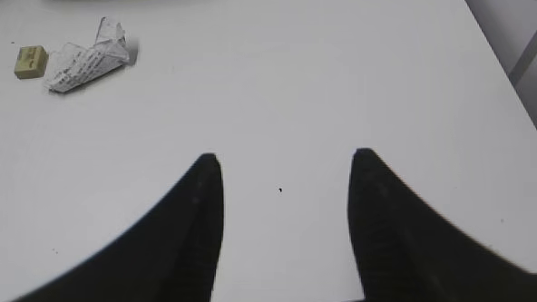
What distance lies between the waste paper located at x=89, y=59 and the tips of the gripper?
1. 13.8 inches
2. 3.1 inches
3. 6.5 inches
1. 13.8 inches

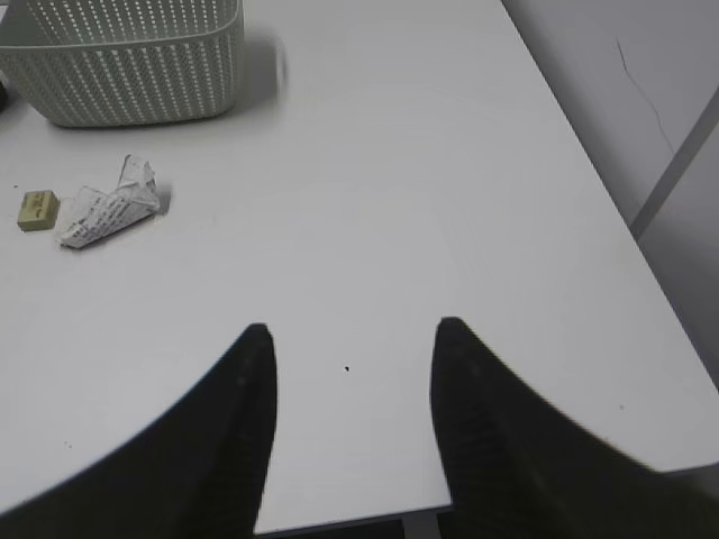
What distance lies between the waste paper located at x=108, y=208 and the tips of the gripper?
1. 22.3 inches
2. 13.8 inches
2. 13.8 inches

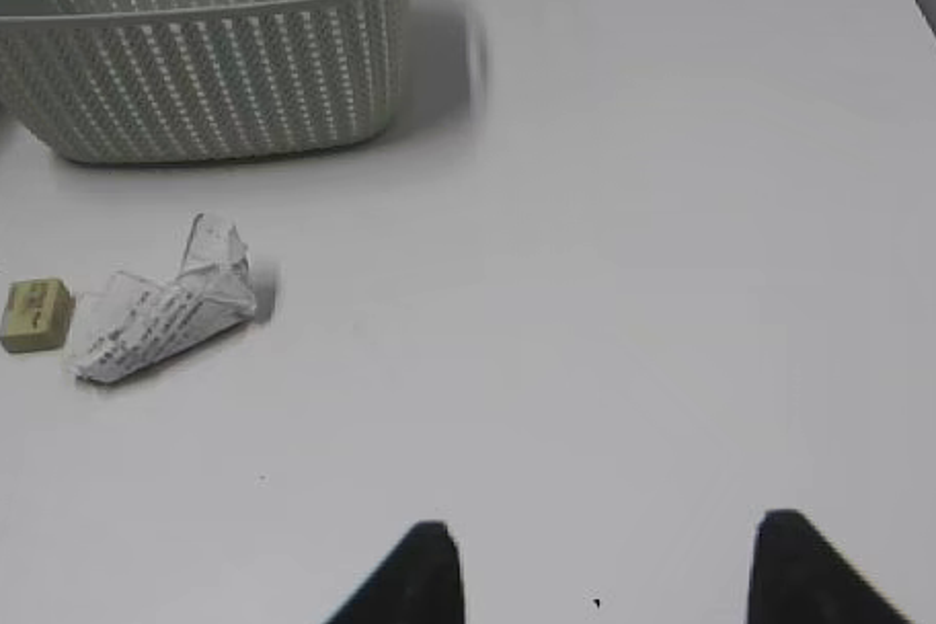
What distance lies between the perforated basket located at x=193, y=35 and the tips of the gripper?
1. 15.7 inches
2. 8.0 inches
1. 15.7 inches

